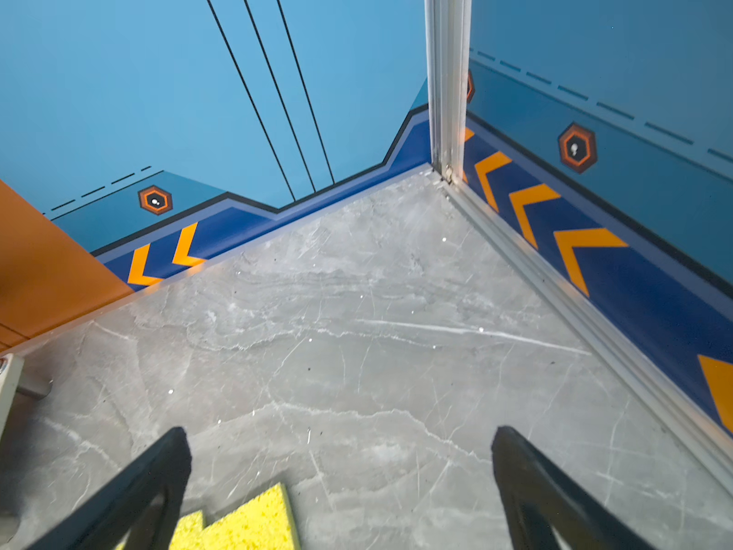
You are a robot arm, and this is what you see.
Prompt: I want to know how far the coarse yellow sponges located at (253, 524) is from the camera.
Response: 0.258 m

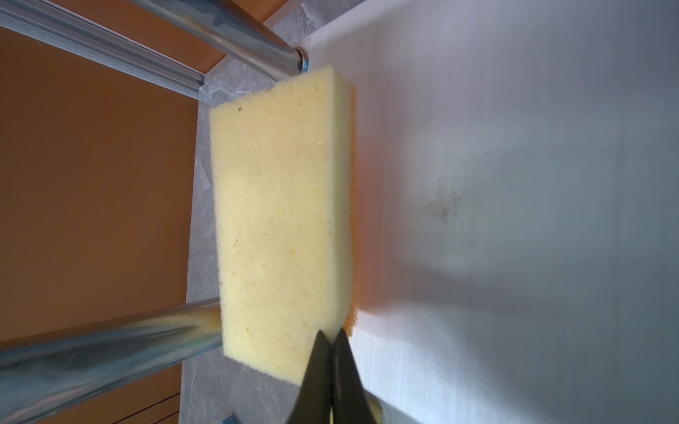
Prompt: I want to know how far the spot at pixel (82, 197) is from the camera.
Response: 0.396 m

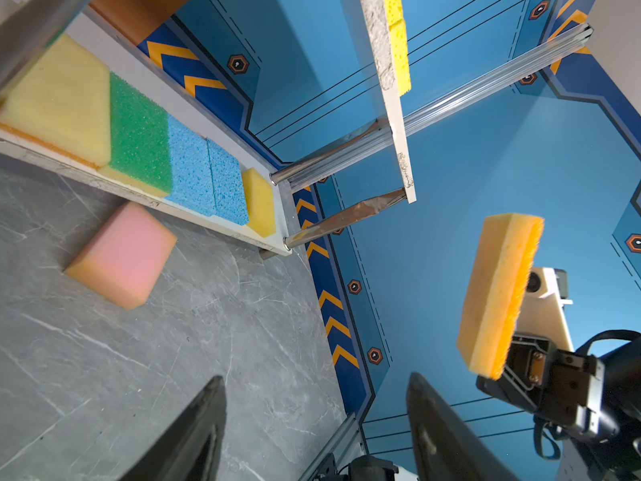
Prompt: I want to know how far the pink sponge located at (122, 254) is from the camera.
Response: 0.287 m

